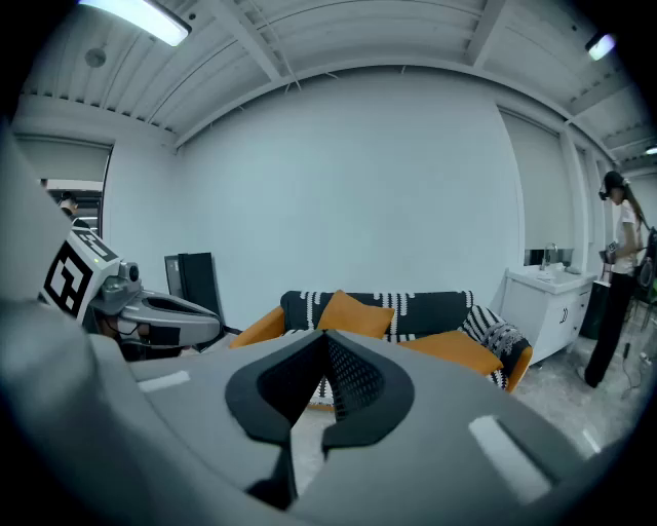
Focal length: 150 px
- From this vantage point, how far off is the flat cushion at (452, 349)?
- 0.64 m
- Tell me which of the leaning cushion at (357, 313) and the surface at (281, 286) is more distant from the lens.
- the surface at (281, 286)
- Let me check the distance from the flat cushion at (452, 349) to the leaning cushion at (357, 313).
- 0.58 m
